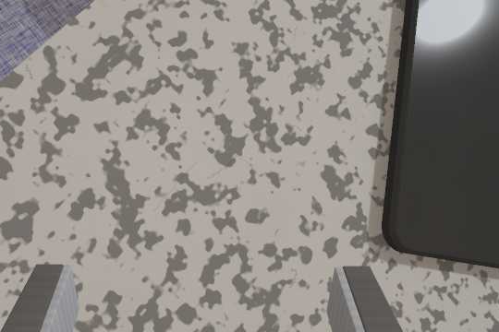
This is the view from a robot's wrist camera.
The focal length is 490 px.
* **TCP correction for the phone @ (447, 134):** 102 mm to the right, 3 mm up
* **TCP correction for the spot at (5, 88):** 70 mm to the left, 32 mm up
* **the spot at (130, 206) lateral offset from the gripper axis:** 27 mm to the left
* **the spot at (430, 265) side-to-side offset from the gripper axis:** 96 mm to the right
